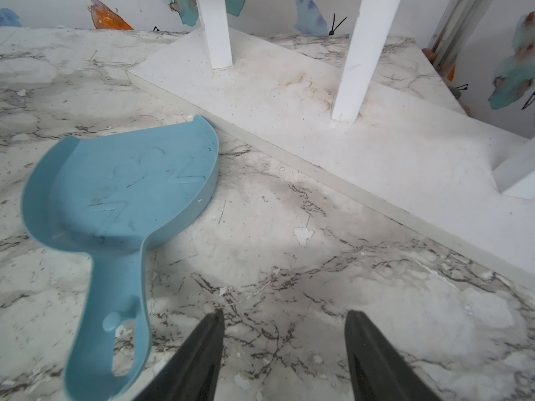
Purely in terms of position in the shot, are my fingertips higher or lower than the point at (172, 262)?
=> Lower
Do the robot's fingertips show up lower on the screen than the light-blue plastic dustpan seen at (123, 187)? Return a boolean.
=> True
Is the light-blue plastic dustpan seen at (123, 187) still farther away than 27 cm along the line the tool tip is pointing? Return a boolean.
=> False
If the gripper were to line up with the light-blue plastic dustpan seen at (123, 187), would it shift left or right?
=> left
